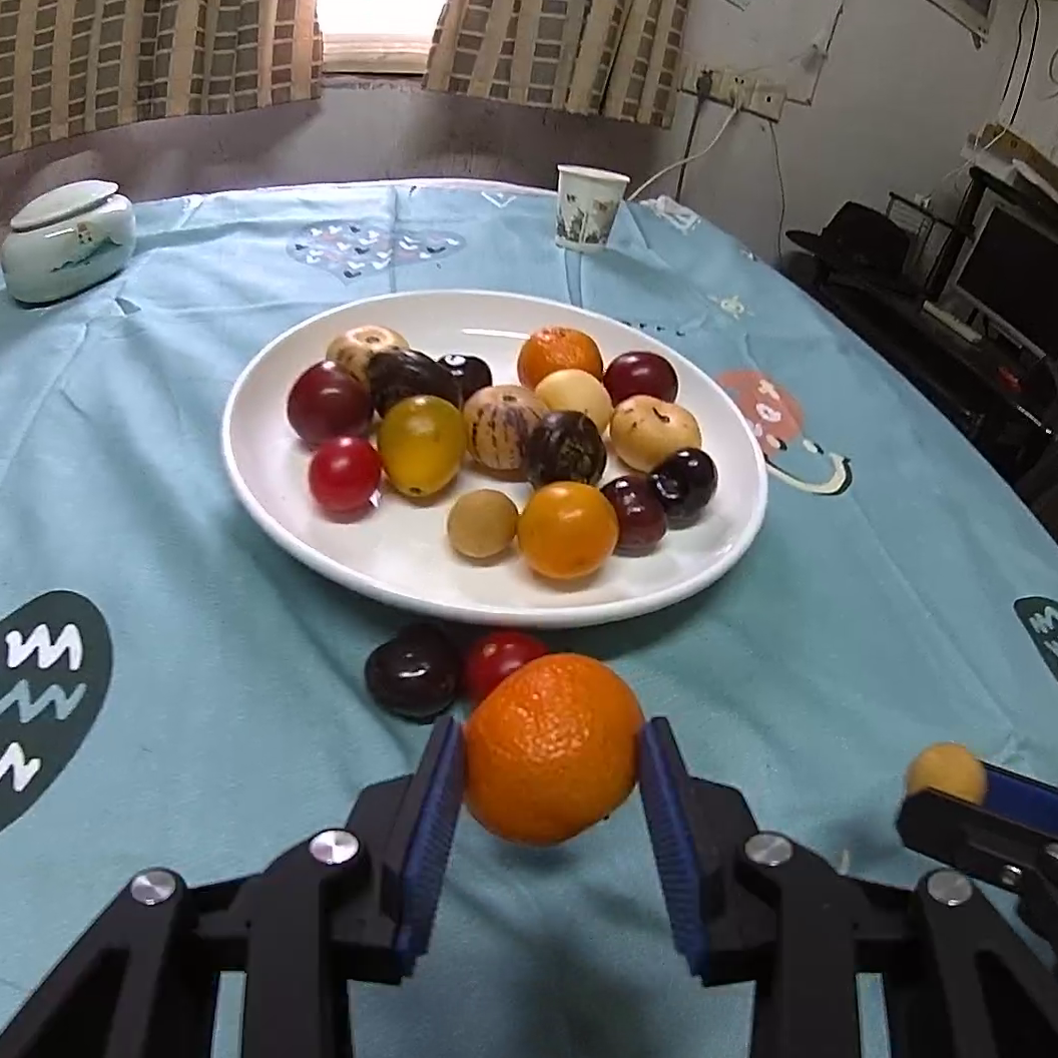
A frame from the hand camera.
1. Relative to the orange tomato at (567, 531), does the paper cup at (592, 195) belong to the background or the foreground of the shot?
The background
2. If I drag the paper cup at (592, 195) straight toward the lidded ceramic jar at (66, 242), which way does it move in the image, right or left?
Left
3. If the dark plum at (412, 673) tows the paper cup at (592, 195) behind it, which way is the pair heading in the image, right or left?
Left
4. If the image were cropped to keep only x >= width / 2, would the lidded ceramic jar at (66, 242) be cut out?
Yes
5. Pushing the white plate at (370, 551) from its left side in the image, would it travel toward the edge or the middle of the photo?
The middle
